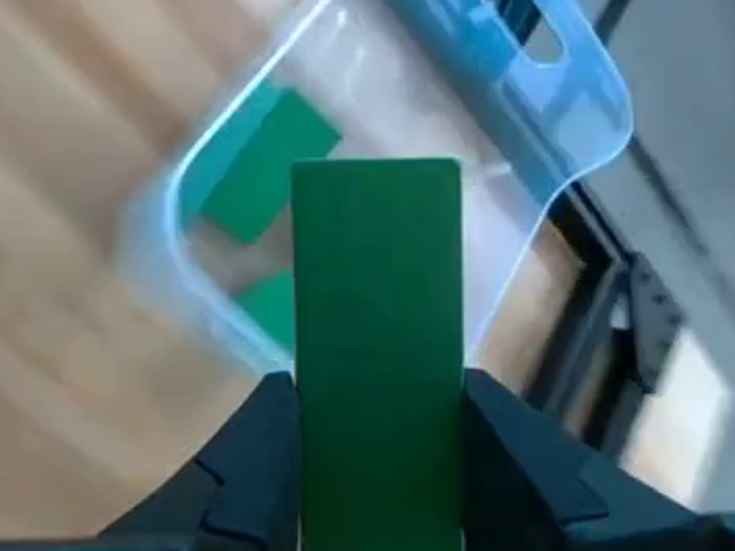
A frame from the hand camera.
**Question:** nearer the camera? the long green block at (379, 328) or the spot at (191, 429)
**Answer:** The long green block at (379, 328)

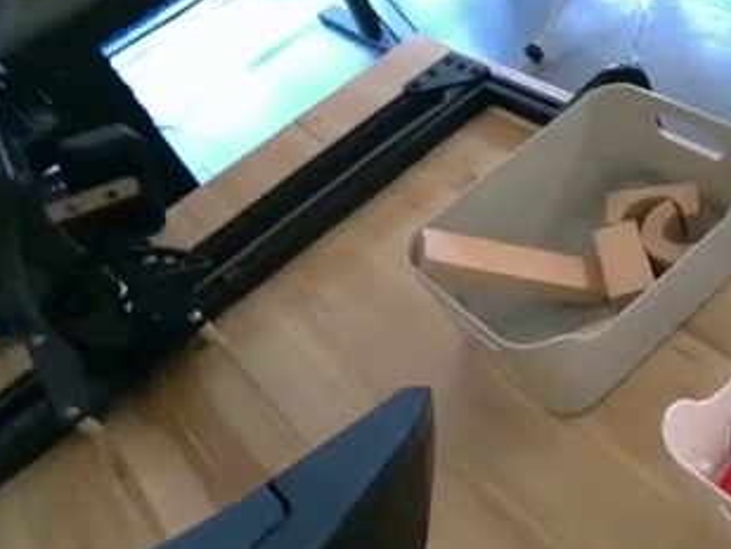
**Question:** nearer the camera? the spot at (119, 273) or the plain wood blocks at (512, 268)
**Answer:** The plain wood blocks at (512, 268)

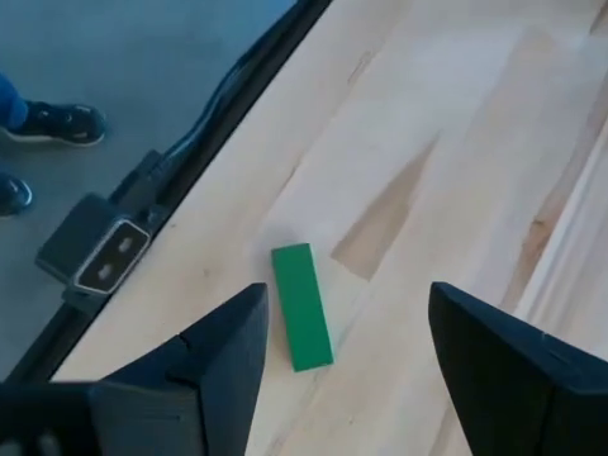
**Question:** nearer the camera? the spot at (62, 128) or the green block at (303, 308)
**Answer:** The green block at (303, 308)

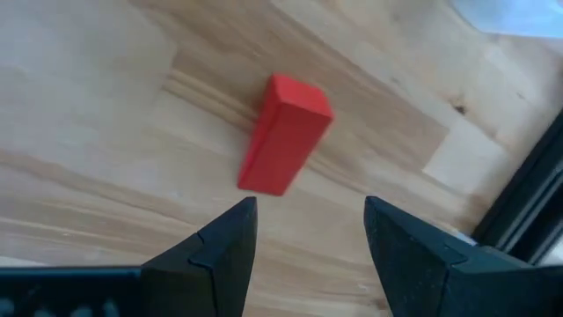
**Question:** nearer the camera? the spot at (170, 235) or the spot at (153, 84)
**Answer:** The spot at (153, 84)

